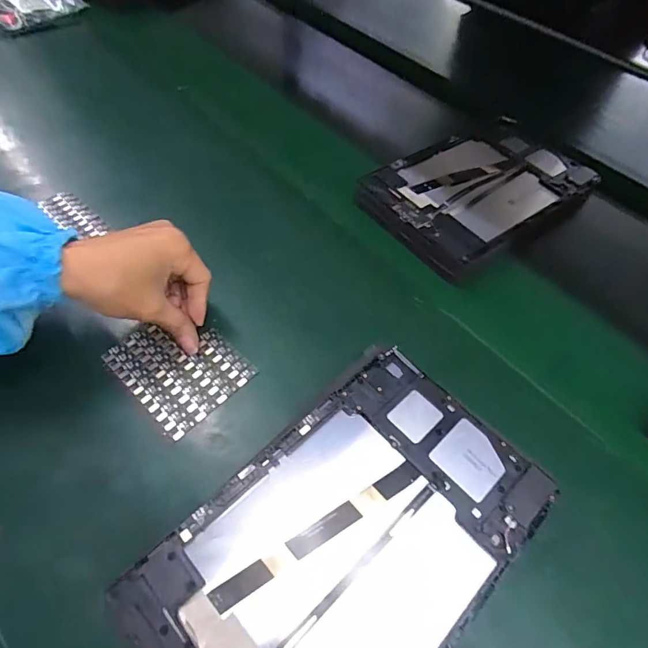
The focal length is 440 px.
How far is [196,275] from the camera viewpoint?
0.324 m

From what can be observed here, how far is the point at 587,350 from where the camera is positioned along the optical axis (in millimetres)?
381

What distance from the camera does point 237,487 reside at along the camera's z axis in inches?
10.83

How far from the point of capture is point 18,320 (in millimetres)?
291

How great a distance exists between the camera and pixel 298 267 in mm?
415

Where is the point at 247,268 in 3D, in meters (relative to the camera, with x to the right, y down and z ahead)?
(-0.071, -0.051, 0.405)

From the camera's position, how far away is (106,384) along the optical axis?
0.337 m

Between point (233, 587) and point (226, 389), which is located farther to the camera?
point (226, 389)

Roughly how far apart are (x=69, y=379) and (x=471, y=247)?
1.197 ft

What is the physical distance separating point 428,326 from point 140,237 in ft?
0.774

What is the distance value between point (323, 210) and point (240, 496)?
292 mm

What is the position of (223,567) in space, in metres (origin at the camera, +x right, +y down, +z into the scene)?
(-0.060, 0.145, 0.261)

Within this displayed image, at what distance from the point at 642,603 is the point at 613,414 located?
0.133 meters

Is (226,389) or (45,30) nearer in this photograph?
(226,389)

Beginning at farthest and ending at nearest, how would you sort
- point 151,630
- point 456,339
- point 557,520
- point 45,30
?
point 45,30
point 456,339
point 557,520
point 151,630

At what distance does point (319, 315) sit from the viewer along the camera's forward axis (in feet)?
1.298

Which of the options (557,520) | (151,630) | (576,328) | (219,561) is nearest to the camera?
(151,630)

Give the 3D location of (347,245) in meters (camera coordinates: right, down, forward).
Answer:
(0.024, -0.078, 0.434)

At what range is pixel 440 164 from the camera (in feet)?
1.574

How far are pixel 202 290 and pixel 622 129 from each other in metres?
0.987

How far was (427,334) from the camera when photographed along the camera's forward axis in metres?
0.368

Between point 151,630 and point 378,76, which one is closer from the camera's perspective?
point 151,630

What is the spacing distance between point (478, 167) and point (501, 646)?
0.428 meters
